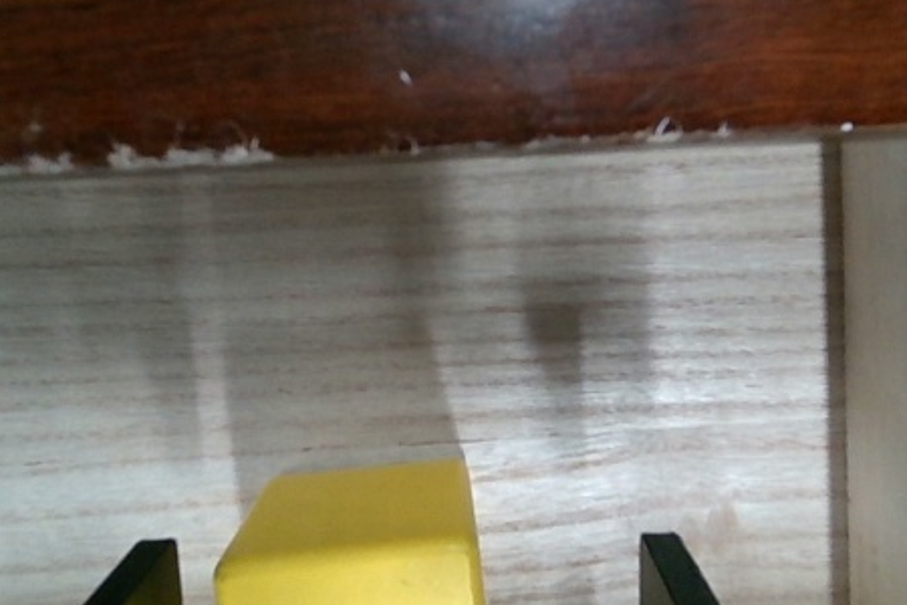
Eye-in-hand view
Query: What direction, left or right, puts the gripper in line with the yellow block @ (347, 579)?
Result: Left
